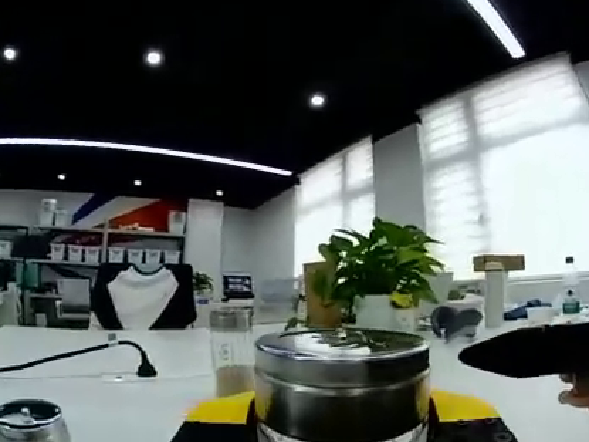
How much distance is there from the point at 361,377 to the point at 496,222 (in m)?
2.485

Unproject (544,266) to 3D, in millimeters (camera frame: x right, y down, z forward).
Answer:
(1780, 267, 1577)

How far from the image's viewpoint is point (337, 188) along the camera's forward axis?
3.879 metres

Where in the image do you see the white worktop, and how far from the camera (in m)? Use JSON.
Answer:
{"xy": [165, 394], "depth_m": 0.348}

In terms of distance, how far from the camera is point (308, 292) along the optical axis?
1.092m

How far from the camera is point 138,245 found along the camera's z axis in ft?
14.989

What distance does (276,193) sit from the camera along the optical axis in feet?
17.590

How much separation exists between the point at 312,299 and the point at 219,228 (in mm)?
4615

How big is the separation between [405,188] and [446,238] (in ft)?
2.297

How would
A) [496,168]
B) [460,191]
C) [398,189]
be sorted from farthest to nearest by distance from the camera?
[398,189], [460,191], [496,168]

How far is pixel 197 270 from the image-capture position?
496.3 cm

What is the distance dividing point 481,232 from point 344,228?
181.1 cm

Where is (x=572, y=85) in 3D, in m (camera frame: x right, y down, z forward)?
(2.070, -1.210, 1.397)

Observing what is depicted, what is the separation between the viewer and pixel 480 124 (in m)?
2.183

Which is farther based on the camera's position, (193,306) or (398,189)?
(398,189)

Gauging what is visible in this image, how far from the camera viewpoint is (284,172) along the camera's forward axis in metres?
4.343

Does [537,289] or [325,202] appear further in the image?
[325,202]

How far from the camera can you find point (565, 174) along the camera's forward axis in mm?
1486
